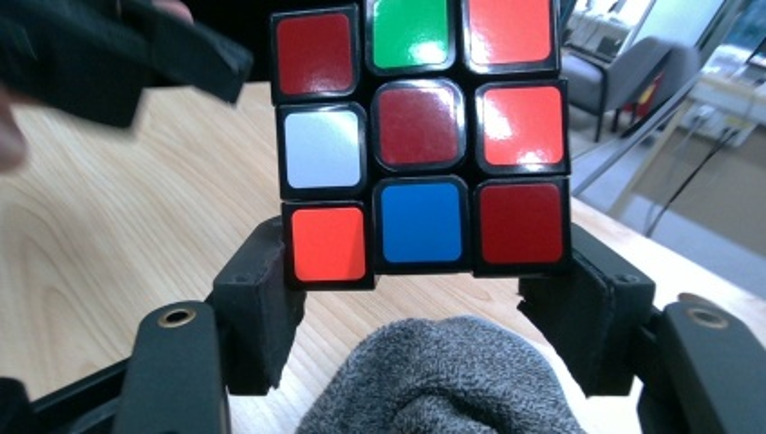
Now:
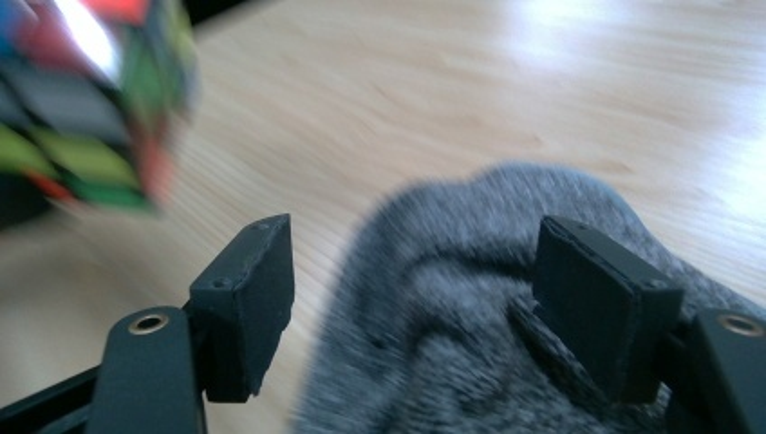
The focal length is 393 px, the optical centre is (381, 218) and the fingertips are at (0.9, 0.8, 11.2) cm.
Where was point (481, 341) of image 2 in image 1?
out of view
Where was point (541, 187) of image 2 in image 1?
[502, 346]
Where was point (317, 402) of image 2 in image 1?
out of view
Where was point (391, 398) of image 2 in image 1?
out of view
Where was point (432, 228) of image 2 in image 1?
[433, 363]
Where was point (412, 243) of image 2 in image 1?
[413, 370]
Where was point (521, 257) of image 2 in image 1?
[495, 407]
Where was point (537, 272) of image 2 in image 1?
[503, 422]
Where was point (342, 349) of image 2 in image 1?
out of view
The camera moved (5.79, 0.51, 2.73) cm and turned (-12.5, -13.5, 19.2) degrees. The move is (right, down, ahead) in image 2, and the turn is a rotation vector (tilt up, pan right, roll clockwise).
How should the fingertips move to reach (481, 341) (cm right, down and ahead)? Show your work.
Match in image 1: out of view, so can't triangulate
Depth ≈ 12.1 cm
Right of the camera = (x − centre x) × depth ÷ focal length = (481 − 381) × 12.1 ÷ 393 = 3.1 cm
Down from the camera = (y − centre y) × depth ÷ focal length = (341 − 218) × 12.1 ÷ 393 = 3.8 cm
From the fingertips = (right, down, depth) − fingertips = (3.1, 3.8, 12.1) − (0.9, 0.8, 11.2) = (2.2, 3.0, 0.9) cm
Between the fingers? no
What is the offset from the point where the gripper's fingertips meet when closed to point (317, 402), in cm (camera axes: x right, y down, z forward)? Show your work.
Match in image 1: out of view, so can't triangulate
Depth ≈ 14.4 cm
Right of the camera = (x − centre x) × depth ÷ focal length = (317 − 381) × 14.4 ÷ 393 = -2.3 cm
Down from the camera = (y − centre y) × depth ÷ focal length = (402 − 218) × 14.4 ÷ 393 = 6.7 cm
From the fingertips = (right, down, depth) − fingertips = (-2.3, 6.7, 14.4) − (0.9, 0.8, 11.2) = (-3.2, 5.9, 3.2) cm
Between the fingers? no
